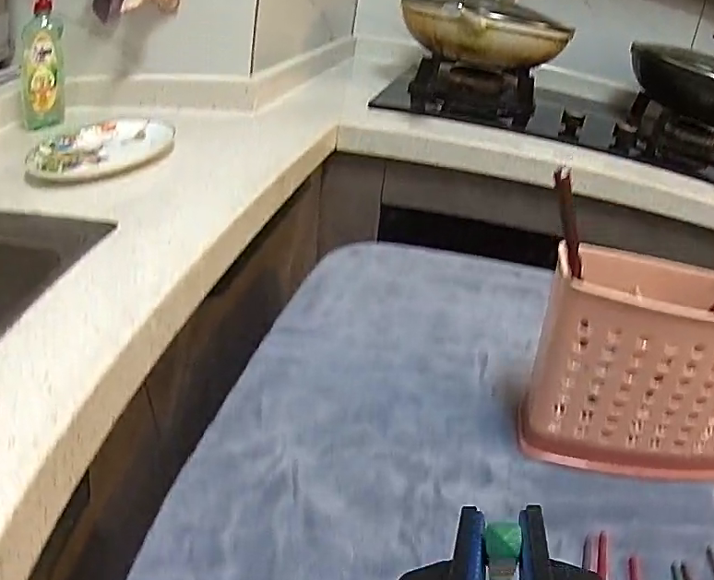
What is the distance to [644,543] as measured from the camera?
1.014ft

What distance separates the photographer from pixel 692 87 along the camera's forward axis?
2.681 feet

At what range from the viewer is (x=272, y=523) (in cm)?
33.2

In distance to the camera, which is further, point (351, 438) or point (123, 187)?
point (123, 187)

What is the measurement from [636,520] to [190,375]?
0.400 m

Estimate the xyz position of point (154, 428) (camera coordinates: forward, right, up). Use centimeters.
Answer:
(45.3, -17.7, -10.9)

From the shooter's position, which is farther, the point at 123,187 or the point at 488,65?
the point at 488,65

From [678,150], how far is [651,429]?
30.00 inches

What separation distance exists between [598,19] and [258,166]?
937mm

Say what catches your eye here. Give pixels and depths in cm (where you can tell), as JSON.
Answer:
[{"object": "pink basket", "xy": [660, 376], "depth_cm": 32.0}, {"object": "green chopstick", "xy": [501, 538]}]

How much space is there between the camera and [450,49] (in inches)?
35.47

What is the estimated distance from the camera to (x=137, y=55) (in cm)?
82.2

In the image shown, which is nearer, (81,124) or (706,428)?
(706,428)

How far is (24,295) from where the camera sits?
411 millimetres

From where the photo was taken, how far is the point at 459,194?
0.828 metres

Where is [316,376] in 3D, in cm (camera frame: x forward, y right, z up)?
(45.0, -3.3, -6.8)

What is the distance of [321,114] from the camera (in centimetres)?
83.5

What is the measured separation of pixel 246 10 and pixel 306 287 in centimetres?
46.5
